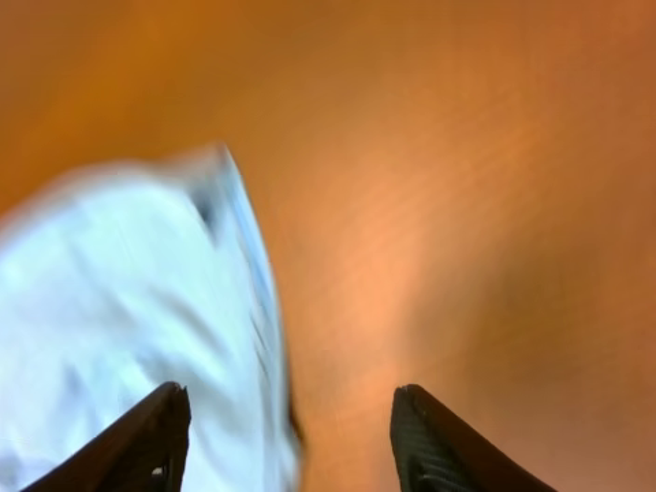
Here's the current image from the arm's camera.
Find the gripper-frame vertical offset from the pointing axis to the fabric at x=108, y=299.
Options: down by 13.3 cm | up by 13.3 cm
down by 13.3 cm
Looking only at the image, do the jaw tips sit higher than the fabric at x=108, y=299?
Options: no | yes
no
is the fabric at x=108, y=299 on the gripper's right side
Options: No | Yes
No
